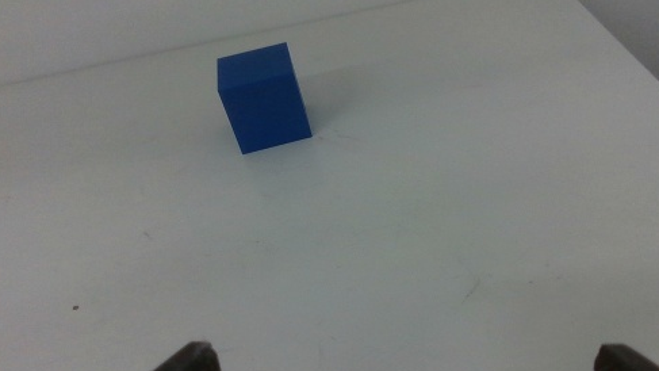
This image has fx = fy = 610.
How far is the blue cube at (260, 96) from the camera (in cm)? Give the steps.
Real size ≈ 6.9 cm
Opposite edges: (248, 52), (274, 145)
Apparent size = √((274 − 248)² + (145 − 52)²) = 97 px
Depth = focal length × real size ÷ apparent size = 610 × 6.9 ÷ 97 = 43.4 cm
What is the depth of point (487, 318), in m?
0.281
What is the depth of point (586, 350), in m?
0.259
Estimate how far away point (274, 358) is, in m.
0.286
